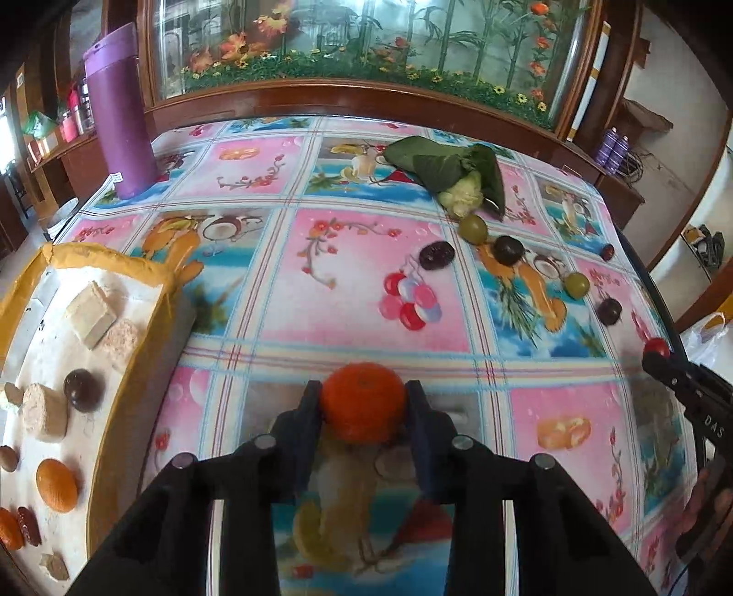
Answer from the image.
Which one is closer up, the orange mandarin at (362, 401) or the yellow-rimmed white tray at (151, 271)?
Pretty sure it's the orange mandarin.
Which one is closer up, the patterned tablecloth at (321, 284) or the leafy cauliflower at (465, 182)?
Pretty sure it's the patterned tablecloth.
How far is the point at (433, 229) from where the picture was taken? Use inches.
Roughly 8.8in.
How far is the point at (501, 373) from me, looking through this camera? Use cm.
Approximately 15.2cm.
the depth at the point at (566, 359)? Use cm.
16.3cm.
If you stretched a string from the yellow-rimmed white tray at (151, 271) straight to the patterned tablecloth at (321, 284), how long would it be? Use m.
I get 0.104m.
